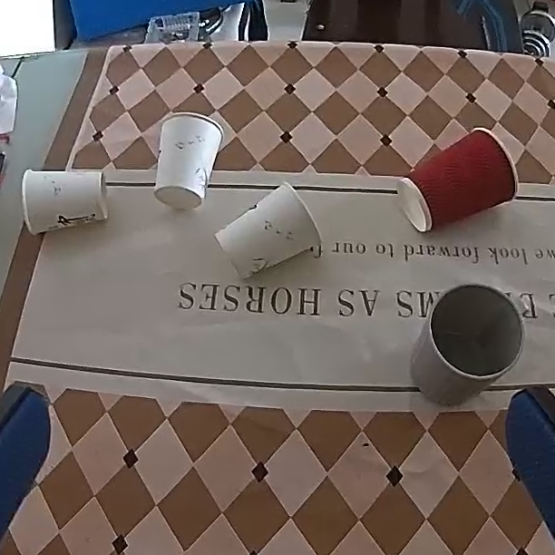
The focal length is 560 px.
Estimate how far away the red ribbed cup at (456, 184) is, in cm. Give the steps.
Physical size ≈ 7.9 cm
Edge pixels: (439, 149), (472, 216)
Apparent size = √((472 − 439)² + (216 − 149)²) = 75 px
Depth = focal length × physical size ÷ apparent size = 560 × 7.9 ÷ 75 = 59.0 cm
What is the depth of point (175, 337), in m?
0.551
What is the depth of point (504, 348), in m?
0.447
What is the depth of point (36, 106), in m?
0.744
